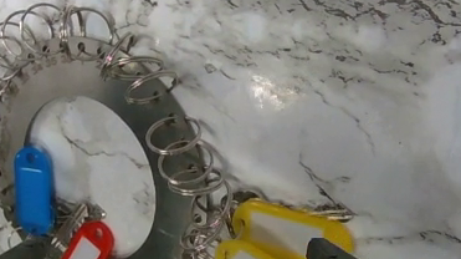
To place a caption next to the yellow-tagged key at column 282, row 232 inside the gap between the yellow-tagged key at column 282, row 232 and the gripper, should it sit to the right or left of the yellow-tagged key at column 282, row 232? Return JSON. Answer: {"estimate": "left"}
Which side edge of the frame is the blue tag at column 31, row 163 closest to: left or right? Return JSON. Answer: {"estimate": "left"}
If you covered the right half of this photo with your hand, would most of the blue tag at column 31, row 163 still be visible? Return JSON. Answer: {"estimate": "yes"}
